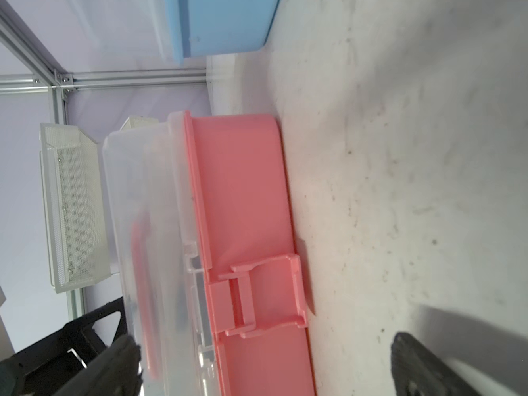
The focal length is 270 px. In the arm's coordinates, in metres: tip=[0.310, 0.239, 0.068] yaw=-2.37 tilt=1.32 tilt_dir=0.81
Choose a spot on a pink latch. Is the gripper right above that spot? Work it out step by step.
Pink latch: pixel (256, 296)
Where the gripper would land: (397, 316)
Offset right in the image ≈ -0.078 m
Offset up in the image ≈ -0.061 m, after correcting for the viewing angle (in raw pixels, the point is above the landing spot)
Image right, in the arm's axes = (cos(yaw), sin(yaw)) = (cos(-2.37), sin(-2.37)) = (-0.717, -0.697)
Image up, in the arm's axes = (-sin(yaw), cos(yaw)) = (0.697, -0.717)
Move = offset right × image right + offset up × image up = -0.078 × (-0.717, -0.697) + (-0.061) × (0.697, -0.717) = (0.013, 0.098) m
Goal = tip + move = (0.310, 0.239) + (0.013, 0.098) = (0.323, 0.337) m
Distance to move = √(0.013² + 0.098²) = 0.099 m
Lined up (within 0.02 m)? 0.099 ≥ 0.02, so no
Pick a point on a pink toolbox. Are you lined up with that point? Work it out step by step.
Pink toolbox: pixel (212, 279)
Where the gripper would land: (397, 316)
Offset right in the image ≈ -0.086 m
Offset up in the image ≈ -0.046 m, after correcting for the viewing angle (in raw pixels, the point is above the landing spot)
Image right, in the arm's axes = (cos(yaw), sin(yaw)) = (cos(-2.37), sin(-2.37)) = (-0.717, -0.697)
Image up, in the arm's axes = (-sin(yaw), cos(yaw)) = (0.697, -0.717)
Move = offset right × image right + offset up × image up = -0.086 × (-0.717, -0.697) + (-0.046) × (0.697, -0.717) = (0.030, 0.093) m
Goal = tip + move = (0.310, 0.239) + (0.030, 0.093) = (0.340, 0.332) m
Distance to move = √(0.030² + 0.093²) = 0.098 m
Lined up (within 0.02 m)? 0.098 ≥ 0.02, so no
